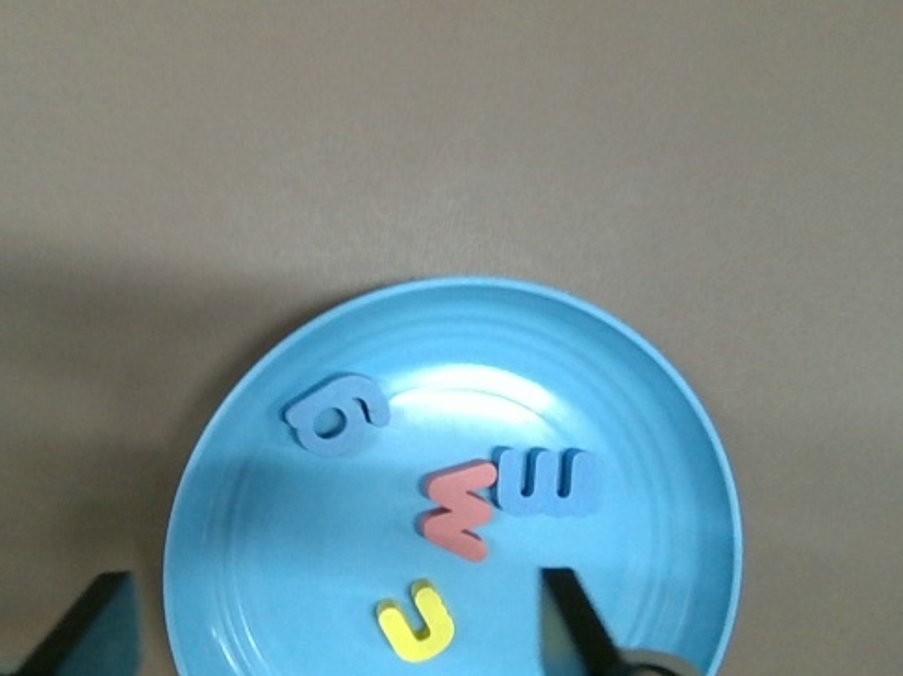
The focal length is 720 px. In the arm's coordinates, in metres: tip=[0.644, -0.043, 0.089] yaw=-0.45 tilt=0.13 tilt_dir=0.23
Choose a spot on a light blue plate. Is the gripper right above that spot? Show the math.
Light blue plate: pixel (290, 539)
Spot straight below the gripper: (327, 482)
Offset right in the picture ≈ -0.013 m
Offset up in the picture ≈ -0.020 m
Picture right, in the arm's axes = (cos(yaw), sin(yaw)) = (cos(-0.45), sin(-0.45)) = (0.900, -0.435)
Picture up, in the arm's axes = (-sin(yaw), cos(yaw)) = (0.435, 0.900)
Move = offset right * picture right + offset up * picture up = -0.013 * (0.900, -0.435) + (-0.020) * (0.435, 0.900) = (-0.020, -0.012) m
New position = tip + move = (0.644, -0.043) + (-0.020, -0.012) = (0.624, -0.055) m
Length of the move = sqrt((-0.020)^2 + (-0.012)^2) = 0.023 m
Lined up (within 0.02 m)? 0.023 >= 0.02, so no
